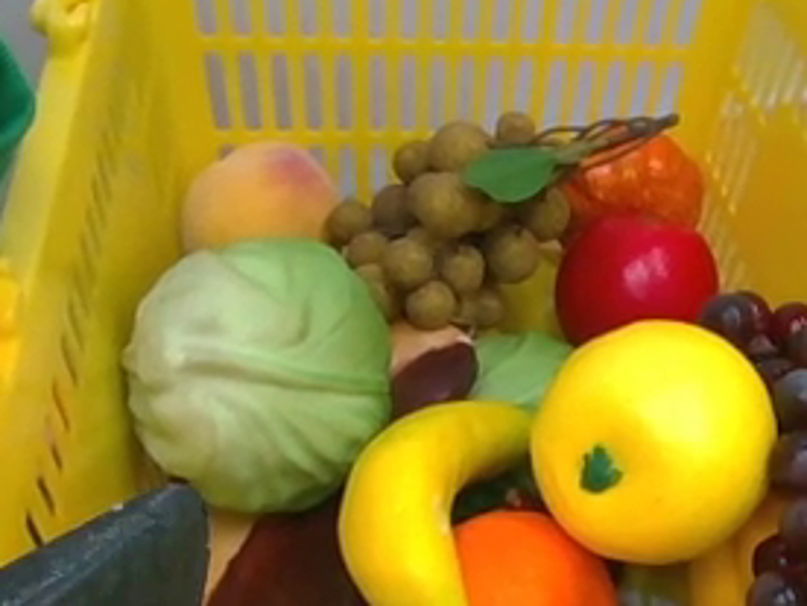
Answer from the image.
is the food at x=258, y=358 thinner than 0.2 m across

Yes.

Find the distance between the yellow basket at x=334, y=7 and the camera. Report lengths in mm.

542 mm.

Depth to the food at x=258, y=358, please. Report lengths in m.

0.372 m.

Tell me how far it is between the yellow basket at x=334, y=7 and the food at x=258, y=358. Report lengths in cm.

24.1 cm.

